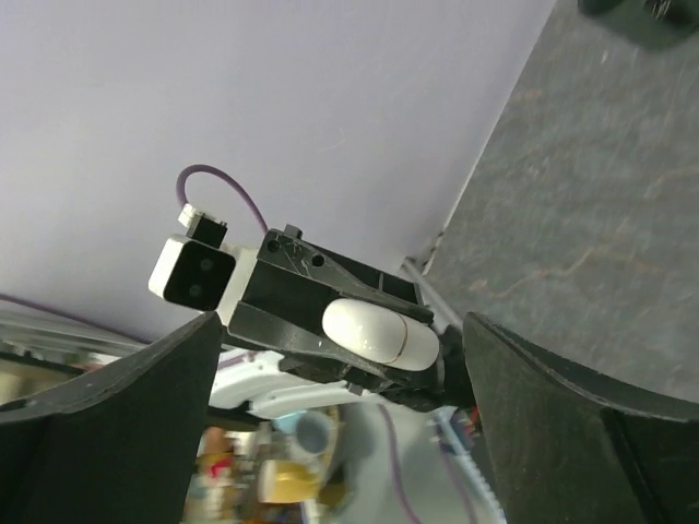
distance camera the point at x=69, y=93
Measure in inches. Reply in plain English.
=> The camera sees the point at x=69, y=93 at a depth of 22.9 inches.
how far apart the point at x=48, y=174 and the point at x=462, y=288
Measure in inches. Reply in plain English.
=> In the real scene, the point at x=48, y=174 and the point at x=462, y=288 are separated by 25.0 inches, point to point.
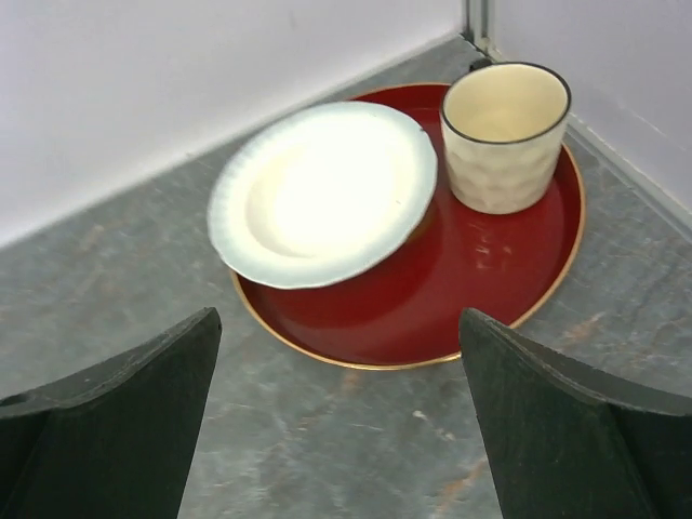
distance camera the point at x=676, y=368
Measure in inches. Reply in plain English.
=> The camera sees the point at x=676, y=368 at a depth of 10.5 inches.
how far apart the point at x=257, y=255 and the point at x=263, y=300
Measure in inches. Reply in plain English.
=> In the real scene, the point at x=257, y=255 and the point at x=263, y=300 are separated by 1.5 inches, point to point.
